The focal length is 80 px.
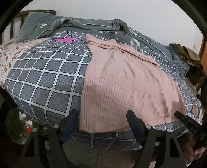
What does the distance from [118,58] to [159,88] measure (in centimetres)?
14.1

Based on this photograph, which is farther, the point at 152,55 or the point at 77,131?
the point at 152,55

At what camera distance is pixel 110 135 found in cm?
11.6

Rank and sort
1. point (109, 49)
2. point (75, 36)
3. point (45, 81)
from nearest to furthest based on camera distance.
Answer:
1. point (45, 81)
2. point (109, 49)
3. point (75, 36)

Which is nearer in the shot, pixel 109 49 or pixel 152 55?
pixel 109 49

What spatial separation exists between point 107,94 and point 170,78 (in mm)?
275

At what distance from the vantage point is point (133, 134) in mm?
117

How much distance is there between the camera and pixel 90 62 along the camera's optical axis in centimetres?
16.9

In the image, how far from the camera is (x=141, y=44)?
498 mm

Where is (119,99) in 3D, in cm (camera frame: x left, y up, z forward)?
(-2.9, -1.6, 13.6)

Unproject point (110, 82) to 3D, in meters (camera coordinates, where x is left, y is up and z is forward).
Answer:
(-0.016, 0.013, 0.147)

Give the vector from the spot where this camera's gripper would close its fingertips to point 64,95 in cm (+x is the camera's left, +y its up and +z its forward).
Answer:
(6.6, 2.5, 0.0)

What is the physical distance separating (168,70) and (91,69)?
583 millimetres

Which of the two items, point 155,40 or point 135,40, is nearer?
point 135,40

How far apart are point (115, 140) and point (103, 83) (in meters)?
0.105

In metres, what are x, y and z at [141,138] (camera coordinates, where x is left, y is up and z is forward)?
(-0.038, -0.046, 0.059)

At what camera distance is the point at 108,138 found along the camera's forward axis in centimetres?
12.0

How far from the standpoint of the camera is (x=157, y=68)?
11.60 inches

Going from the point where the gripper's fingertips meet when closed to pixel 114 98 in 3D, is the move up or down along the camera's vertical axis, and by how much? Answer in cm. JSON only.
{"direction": "up", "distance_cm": 2.0}

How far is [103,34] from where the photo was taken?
1.532 feet

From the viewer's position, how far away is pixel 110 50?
10.11 inches

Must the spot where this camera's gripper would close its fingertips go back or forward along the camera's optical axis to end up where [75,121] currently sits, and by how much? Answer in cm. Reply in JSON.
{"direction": "back", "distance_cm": 3.6}

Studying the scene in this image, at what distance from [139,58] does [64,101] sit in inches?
13.28

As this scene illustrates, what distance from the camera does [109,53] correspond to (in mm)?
230

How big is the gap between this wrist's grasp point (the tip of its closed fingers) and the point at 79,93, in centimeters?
4.9

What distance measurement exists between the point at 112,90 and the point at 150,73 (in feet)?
0.472

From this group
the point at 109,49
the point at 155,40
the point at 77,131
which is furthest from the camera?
the point at 155,40
